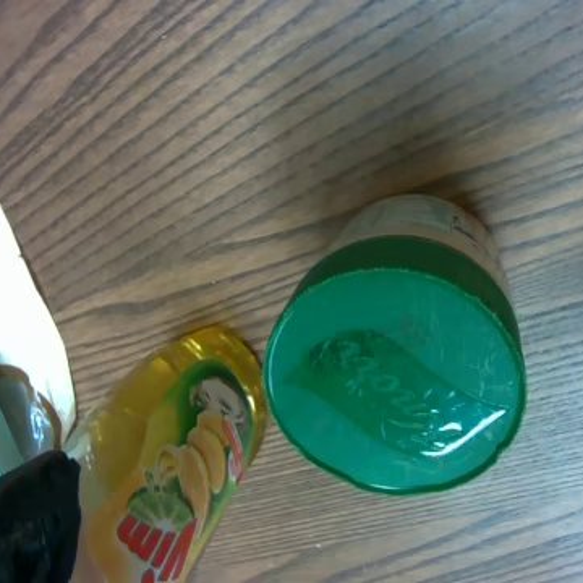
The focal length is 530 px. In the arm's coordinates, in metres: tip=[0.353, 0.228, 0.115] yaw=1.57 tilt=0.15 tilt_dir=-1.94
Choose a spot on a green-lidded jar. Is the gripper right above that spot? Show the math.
Green-lidded jar: at (395, 378)
Spot straight below the gripper: (379, 374)
Offset right in the image ~ 0.005 m
Offset up in the image ~ -0.001 m
Image right, in the arm's axes = (cos(yaw), sin(yaw)) = (cos(1.57), sin(1.57)) = (0.001, 1.000)
Image up, in the arm's axes = (-sin(yaw), cos(yaw)) = (-1.000, 0.001)
Move = offset right * image right + offset up * image up = 0.005 * (0.001, 1.000) + (-0.001) * (-1.000, 0.001) = (0.001, 0.005) m
Target = tip + move = (0.353, 0.228) + (0.001, 0.005) = (0.354, 0.233) m
Distance to move = sqrt(0.001**2 + 0.005**2) = 0.005 m
Lined up (within 0.02 m)? 0.005 < 0.02, so yes
